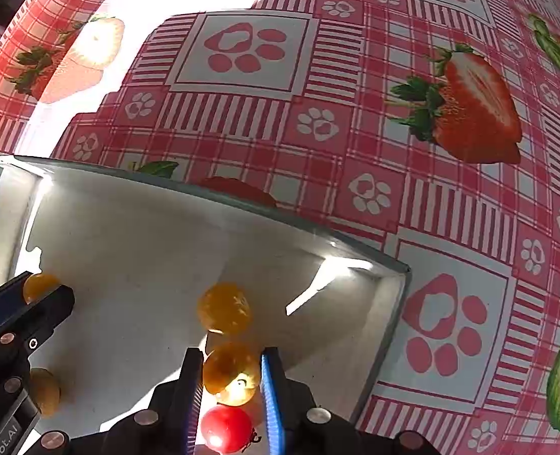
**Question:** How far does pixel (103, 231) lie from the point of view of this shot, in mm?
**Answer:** 137

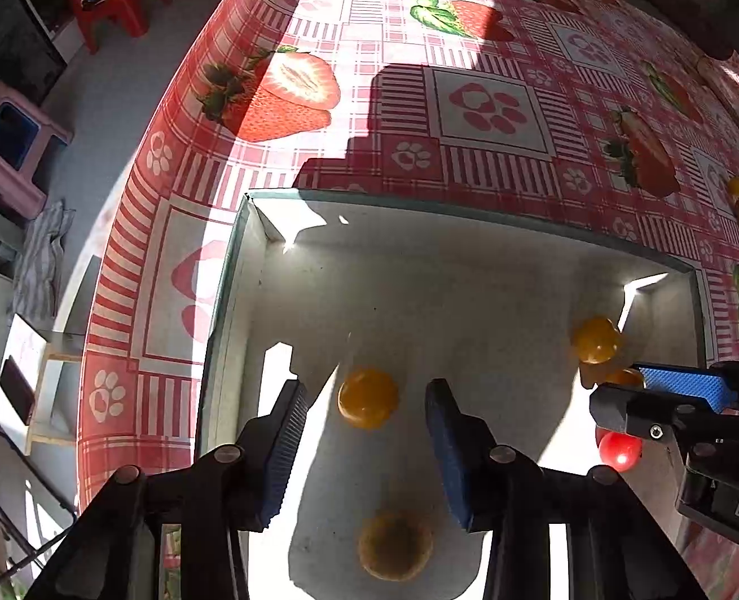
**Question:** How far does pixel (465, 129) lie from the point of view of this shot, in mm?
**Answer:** 168

